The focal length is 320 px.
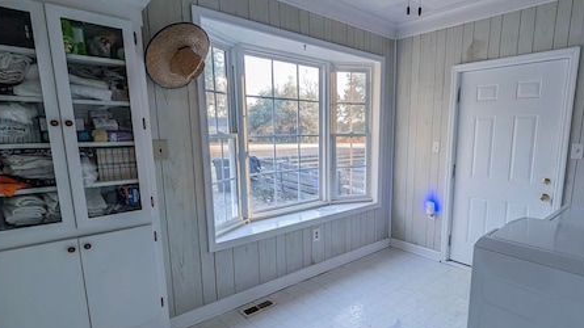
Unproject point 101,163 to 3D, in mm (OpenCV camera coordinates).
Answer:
(-1027, 6, 1974)

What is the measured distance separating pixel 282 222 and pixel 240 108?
1.07 metres

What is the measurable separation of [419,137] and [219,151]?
2052 millimetres

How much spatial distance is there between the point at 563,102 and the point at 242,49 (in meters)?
2.65

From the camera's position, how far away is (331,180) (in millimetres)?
3542

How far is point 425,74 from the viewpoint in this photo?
10.6 ft

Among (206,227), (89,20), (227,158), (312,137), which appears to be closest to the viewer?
(89,20)

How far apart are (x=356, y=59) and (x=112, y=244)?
2.66m

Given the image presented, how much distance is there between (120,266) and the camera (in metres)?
1.98

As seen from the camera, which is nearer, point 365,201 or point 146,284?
point 146,284

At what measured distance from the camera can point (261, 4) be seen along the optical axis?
2.56m

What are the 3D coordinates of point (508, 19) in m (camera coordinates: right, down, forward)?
(1.85, -1.23, 2.55)

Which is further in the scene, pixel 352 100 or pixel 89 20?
pixel 352 100

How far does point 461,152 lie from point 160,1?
2.73 m

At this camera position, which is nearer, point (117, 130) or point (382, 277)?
point (117, 130)

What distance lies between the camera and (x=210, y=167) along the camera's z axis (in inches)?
95.5

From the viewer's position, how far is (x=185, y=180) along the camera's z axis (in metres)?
2.32

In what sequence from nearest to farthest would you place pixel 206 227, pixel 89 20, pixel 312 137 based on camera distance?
pixel 89 20, pixel 206 227, pixel 312 137

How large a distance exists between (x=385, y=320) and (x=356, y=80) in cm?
245

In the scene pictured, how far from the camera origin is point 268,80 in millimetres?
3069

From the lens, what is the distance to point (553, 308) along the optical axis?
3.67ft

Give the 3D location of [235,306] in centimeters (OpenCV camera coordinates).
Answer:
(-42, 114, 258)

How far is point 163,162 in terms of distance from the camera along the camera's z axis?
2223 millimetres
